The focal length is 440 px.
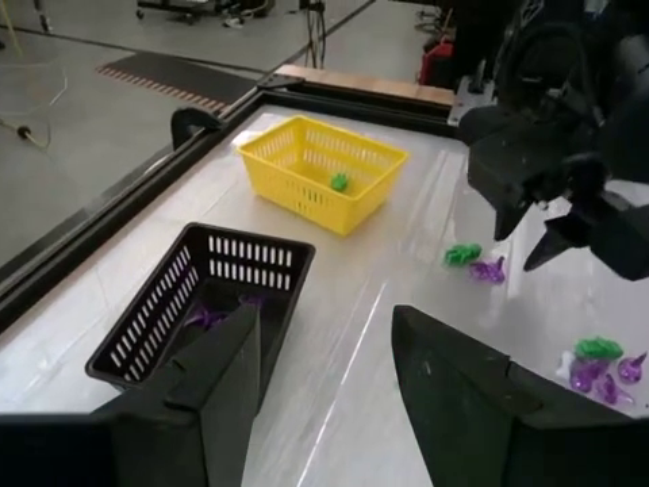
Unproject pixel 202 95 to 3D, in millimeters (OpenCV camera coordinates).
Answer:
(-787, -947, 2751)

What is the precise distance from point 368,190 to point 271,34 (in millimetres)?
3744

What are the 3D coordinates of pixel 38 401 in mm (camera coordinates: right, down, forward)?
(-203, 112, 291)

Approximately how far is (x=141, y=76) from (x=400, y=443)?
128.52 inches

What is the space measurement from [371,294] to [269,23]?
4.121 meters

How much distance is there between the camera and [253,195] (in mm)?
492

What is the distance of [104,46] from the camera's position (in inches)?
134.27

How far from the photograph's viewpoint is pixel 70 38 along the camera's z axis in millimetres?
3563

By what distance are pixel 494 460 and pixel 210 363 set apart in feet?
0.150

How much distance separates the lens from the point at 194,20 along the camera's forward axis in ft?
12.990

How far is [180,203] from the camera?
0.475m

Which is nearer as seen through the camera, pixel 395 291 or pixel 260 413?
pixel 260 413

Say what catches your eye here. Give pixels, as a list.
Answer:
- yellow mesh basket (322, 168)

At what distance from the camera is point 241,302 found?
366 millimetres

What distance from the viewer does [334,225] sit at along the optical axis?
0.441 meters

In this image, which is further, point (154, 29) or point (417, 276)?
point (154, 29)

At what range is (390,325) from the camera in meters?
0.365

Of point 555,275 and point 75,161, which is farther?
point 75,161
